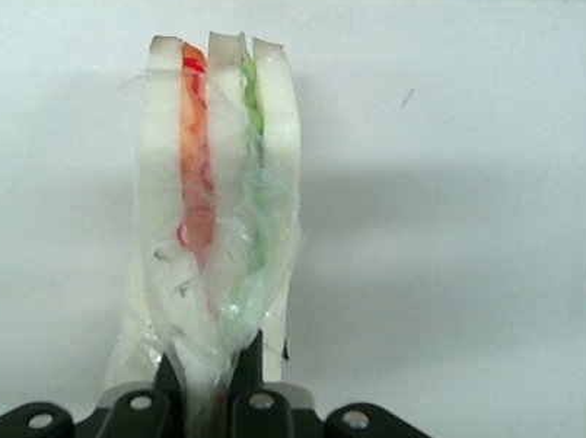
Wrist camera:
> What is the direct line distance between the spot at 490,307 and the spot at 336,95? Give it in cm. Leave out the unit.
13.2
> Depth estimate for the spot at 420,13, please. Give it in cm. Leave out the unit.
25.6
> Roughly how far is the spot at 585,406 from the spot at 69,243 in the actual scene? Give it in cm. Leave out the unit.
27.4
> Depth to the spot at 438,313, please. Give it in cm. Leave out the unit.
28.6
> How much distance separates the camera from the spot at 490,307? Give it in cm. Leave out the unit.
29.1
